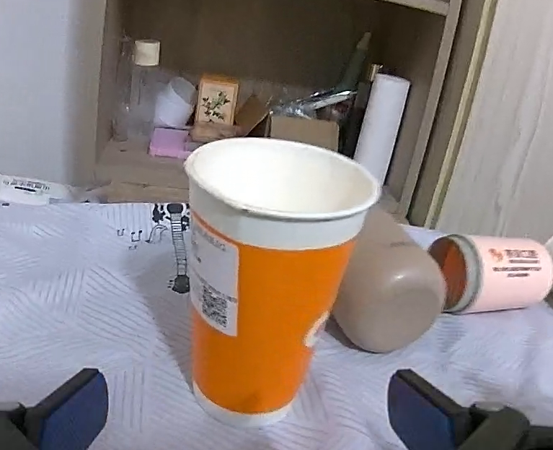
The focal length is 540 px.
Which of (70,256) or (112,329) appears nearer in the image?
(112,329)

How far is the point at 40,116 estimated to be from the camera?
1.033 m

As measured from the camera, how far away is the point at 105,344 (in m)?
0.308

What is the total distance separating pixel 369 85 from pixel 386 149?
11.4cm

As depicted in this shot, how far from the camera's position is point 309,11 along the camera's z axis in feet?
3.089

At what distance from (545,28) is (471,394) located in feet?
1.851

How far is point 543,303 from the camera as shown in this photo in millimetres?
459

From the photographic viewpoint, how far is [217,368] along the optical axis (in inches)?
10.15

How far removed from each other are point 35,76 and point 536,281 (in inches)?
38.61

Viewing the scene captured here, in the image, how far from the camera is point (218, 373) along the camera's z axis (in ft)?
0.851

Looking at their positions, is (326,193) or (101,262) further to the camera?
(101,262)

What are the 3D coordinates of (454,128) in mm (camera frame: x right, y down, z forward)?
(252, -138, 724)

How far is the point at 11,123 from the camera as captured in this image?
1031mm

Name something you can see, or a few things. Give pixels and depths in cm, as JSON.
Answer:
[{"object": "white cloth", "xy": [63, 312], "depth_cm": 32.5}, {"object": "orange cup", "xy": [272, 305], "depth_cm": 22.9}]

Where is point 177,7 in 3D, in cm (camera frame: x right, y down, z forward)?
(-17.4, -39.4, 90.5)

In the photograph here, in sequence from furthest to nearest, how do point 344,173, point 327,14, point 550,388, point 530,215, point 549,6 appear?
point 327,14 > point 530,215 > point 549,6 > point 550,388 > point 344,173

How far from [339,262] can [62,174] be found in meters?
0.998

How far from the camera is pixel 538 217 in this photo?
2.603 ft
